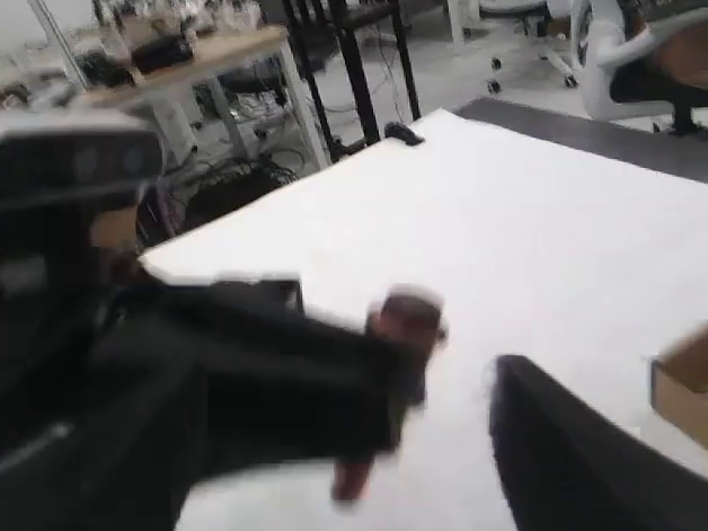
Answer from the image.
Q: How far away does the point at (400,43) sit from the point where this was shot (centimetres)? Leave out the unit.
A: 207.3
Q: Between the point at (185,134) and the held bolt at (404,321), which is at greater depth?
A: point at (185,134)
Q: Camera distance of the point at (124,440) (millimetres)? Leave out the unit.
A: 83
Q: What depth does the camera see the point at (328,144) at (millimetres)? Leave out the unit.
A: 2424
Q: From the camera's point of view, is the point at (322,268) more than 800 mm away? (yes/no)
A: no
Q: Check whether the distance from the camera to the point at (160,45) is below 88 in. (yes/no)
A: yes
